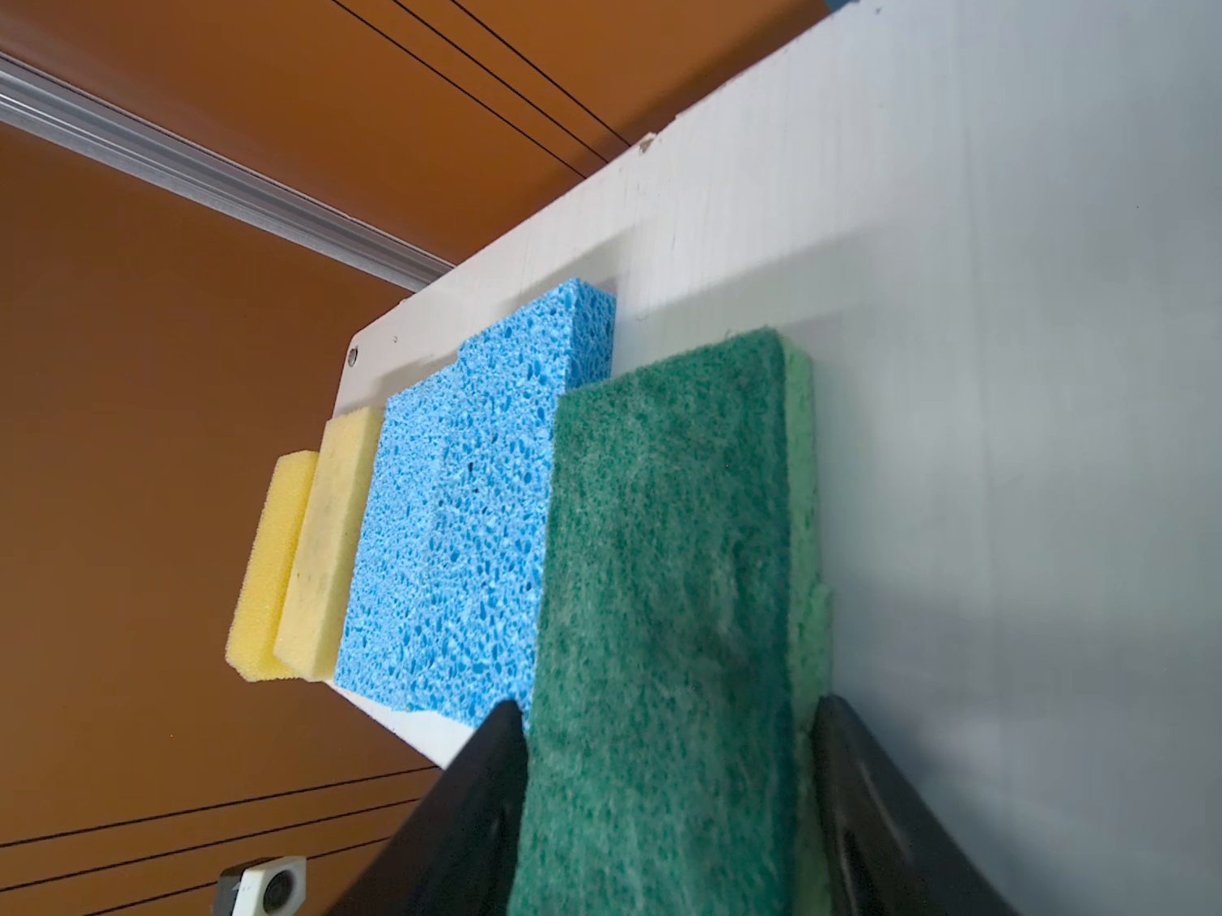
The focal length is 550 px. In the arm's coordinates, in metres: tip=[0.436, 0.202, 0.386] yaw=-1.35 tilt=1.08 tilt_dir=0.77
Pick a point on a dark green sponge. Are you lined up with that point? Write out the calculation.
Dark green sponge: at (668, 516)
Going straight down, the gripper lands at: (678, 724)
Gap right in the picture ~ -0.002 m
Gap up in the picture ~ 0.035 m
Picture right, in the arm's axes = (cos(yaw), sin(yaw)) = (cos(-1.35), sin(-1.35)) = (0.219, -0.976)
Picture up, in the arm's axes = (-sin(yaw), cos(yaw)) = (0.976, 0.219)
Move = gap right * picture right + gap up * picture up = -0.002 * (0.219, -0.976) + 0.035 * (0.976, 0.219) = (0.034, 0.010) m
Goal = tip + move = (0.436, 0.202) + (0.034, 0.010) = (0.470, 0.212) m
Length of the move = sqrt(0.034**2 + 0.010**2) = 0.035 m
Lined up (within 0.02 m)? 0.035 >= 0.02, so no
